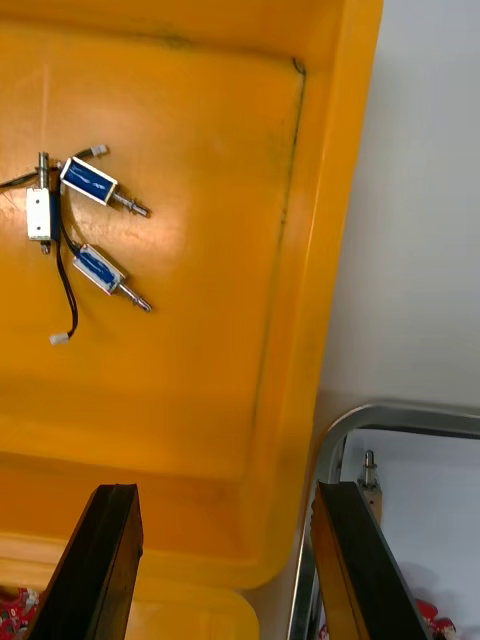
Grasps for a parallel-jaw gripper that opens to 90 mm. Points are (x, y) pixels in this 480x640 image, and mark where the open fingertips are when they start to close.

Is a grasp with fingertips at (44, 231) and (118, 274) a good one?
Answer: No

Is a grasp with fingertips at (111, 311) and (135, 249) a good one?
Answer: Yes

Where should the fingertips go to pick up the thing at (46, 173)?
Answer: [[50, 268], [106, 229]]

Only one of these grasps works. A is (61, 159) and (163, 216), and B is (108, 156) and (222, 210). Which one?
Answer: A

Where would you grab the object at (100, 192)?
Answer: [[94, 221], [125, 165]]

